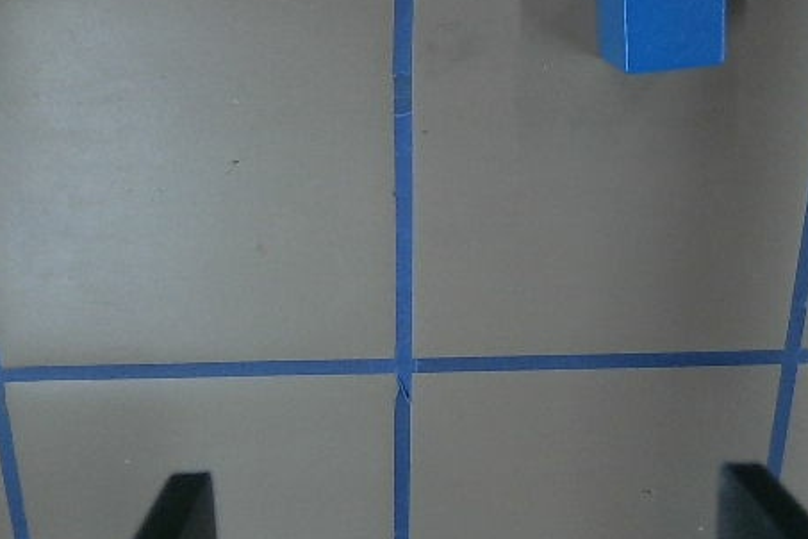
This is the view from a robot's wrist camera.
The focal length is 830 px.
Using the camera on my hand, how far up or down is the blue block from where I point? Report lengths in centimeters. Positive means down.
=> -11.6
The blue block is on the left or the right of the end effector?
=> right
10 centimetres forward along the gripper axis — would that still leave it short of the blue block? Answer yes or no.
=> Yes
